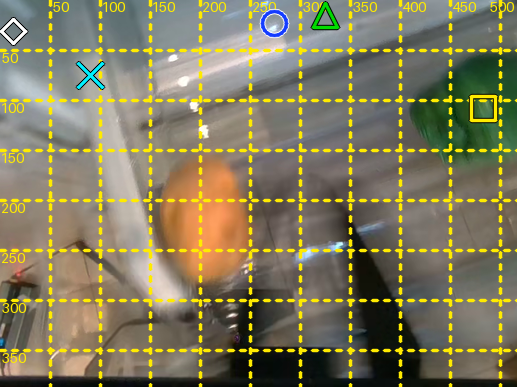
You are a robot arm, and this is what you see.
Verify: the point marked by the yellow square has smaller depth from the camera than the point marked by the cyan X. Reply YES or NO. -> YES.
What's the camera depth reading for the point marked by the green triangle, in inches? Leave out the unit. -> 11.4
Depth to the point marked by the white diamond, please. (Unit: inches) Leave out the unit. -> 9.1
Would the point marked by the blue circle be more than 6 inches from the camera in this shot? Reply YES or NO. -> YES.
